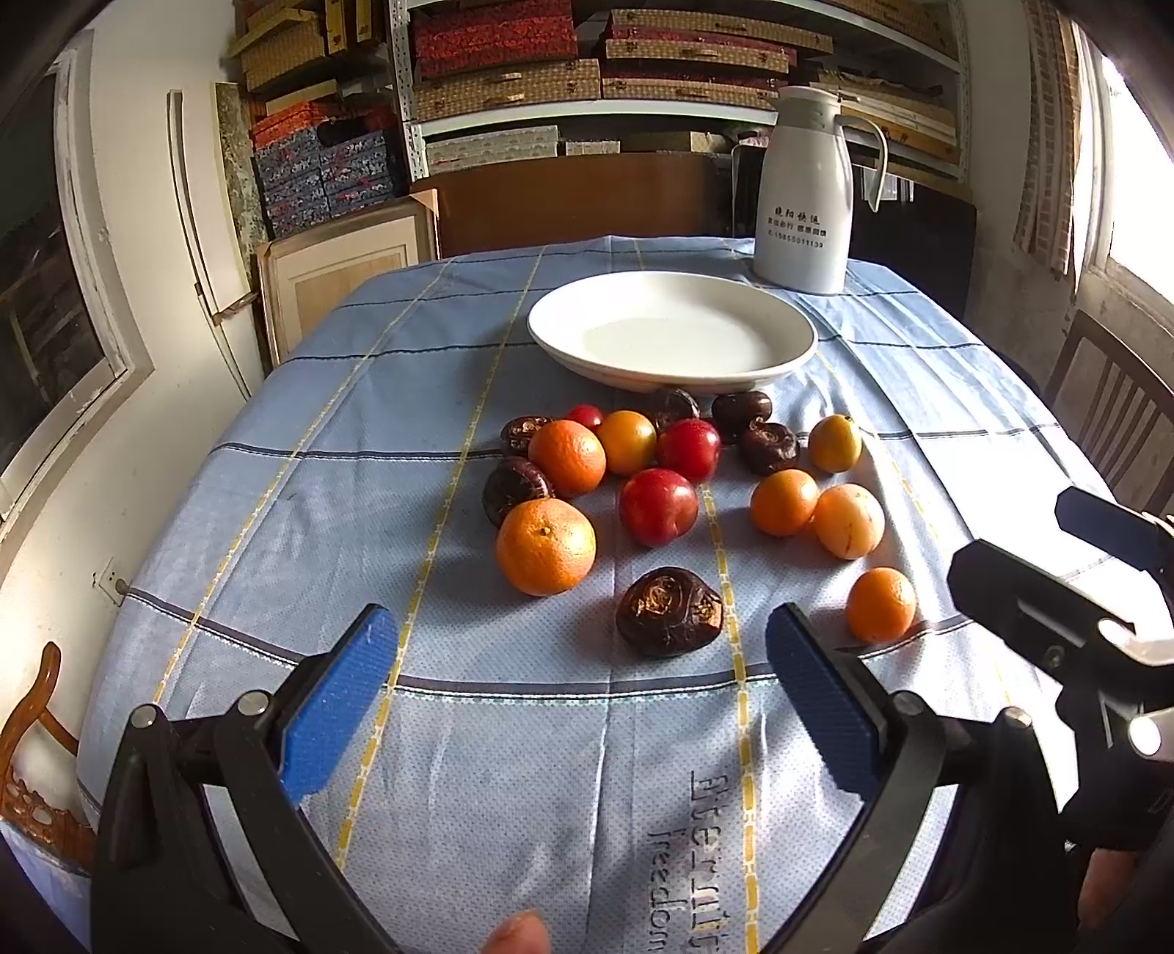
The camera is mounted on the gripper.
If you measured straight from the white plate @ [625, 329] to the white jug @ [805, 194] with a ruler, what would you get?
33.3 cm
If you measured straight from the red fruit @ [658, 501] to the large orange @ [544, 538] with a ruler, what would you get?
6.1 cm
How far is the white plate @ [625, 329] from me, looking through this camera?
Around 42.0 cm.
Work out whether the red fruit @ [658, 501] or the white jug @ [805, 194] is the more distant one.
The white jug, I'd say.
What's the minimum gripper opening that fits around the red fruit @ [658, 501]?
I'd estimate 4.0 cm.
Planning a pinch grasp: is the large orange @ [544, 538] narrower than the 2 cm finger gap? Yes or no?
no
